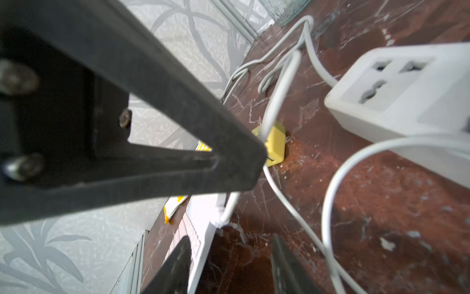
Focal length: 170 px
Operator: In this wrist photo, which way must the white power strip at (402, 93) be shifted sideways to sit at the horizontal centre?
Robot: left
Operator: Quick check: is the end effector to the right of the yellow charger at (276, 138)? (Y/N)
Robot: N
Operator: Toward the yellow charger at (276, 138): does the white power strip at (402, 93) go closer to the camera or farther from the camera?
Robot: farther
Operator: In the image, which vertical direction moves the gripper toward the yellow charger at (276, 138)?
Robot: up
